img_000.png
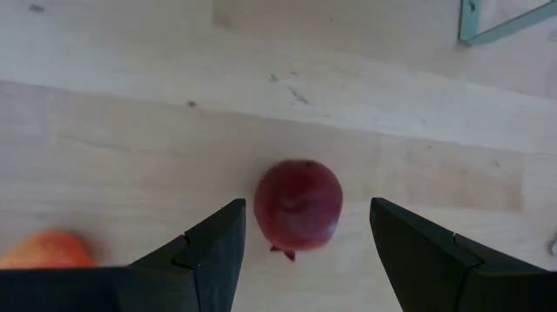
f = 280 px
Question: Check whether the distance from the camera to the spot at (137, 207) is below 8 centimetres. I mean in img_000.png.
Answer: no

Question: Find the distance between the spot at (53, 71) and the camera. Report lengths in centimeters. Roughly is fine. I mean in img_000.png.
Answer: roughly 14 centimetres

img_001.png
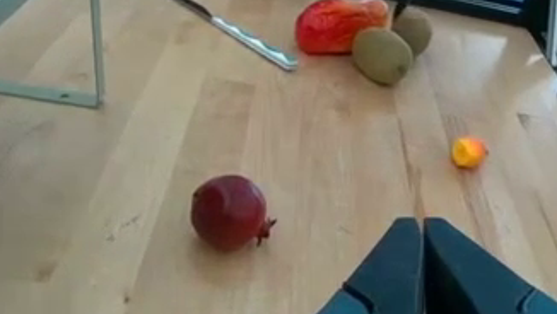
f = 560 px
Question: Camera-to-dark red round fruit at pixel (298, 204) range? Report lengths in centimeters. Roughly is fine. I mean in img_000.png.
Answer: roughly 13 centimetres

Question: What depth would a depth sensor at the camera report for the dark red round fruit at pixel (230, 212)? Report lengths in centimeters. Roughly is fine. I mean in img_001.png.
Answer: roughly 36 centimetres

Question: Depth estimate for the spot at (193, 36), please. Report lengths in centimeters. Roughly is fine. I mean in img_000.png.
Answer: roughly 16 centimetres

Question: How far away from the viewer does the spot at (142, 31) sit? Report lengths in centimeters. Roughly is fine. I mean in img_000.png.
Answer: roughly 15 centimetres

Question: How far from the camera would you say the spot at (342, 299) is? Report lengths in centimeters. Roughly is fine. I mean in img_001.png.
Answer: roughly 7 centimetres

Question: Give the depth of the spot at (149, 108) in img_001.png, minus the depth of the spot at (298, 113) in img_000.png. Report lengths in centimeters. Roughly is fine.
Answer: 32 centimetres

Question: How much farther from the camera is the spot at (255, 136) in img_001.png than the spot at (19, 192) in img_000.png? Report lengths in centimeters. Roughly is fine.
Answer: 35 centimetres

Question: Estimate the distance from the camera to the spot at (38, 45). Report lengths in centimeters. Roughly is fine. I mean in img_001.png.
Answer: roughly 54 centimetres

